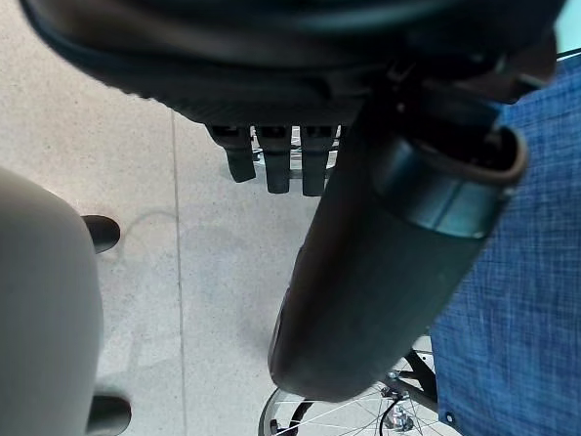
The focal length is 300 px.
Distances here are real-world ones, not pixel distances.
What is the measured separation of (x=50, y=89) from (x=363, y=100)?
0.69m

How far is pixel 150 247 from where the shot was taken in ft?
1.95

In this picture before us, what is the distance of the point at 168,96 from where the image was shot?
0.06 m

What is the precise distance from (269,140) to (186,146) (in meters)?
0.55

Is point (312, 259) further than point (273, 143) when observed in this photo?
No

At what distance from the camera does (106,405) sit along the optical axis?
56.4 centimetres

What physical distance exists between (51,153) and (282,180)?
0.58 metres

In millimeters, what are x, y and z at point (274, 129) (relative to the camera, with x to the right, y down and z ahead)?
(-6, -33, 110)

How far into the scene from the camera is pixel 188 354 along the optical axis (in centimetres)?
61.6

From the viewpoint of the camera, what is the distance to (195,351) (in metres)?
0.62

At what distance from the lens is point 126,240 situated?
1.913 ft

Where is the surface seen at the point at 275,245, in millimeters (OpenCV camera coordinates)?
(-33, 63, 670)

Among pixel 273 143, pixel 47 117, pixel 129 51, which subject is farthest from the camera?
pixel 47 117

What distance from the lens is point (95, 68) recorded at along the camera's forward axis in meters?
0.06

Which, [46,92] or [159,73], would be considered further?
[46,92]

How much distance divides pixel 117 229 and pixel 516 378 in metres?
0.66

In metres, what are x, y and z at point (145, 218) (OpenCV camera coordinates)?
(-0.283, 0.001, 0.593)

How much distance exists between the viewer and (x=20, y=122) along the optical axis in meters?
0.54

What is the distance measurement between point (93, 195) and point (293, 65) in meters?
0.63

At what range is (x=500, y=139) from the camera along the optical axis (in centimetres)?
4.9

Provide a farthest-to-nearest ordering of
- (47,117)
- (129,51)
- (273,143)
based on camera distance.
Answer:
(47,117), (273,143), (129,51)

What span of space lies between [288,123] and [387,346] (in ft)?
0.21
